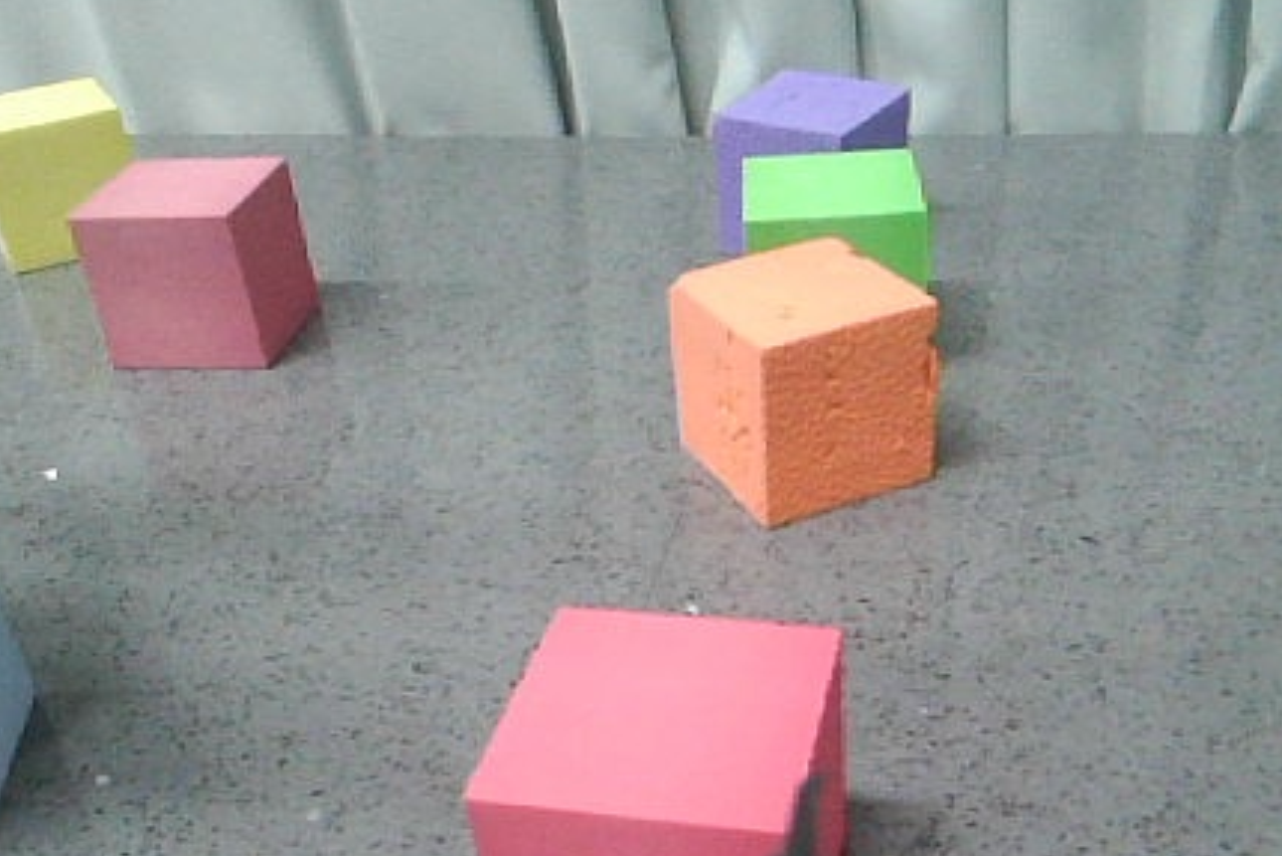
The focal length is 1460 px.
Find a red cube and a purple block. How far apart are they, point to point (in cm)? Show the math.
Red cube: at (195, 260), depth ≈ 52.9 cm
Purple block: at (806, 111), depth ≈ 58.1 cm
Offset in the image plane ≈ 23.3 cm
Depth offset = 58.1 - 52.9 = 5.2 cm
Straight-line distance = √(offset in the image plane² + depth offset²) = √(23.3² + 5.2²) = 23.9 cm
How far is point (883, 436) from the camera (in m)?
0.446
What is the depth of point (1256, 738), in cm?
35.7
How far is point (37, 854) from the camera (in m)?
0.349
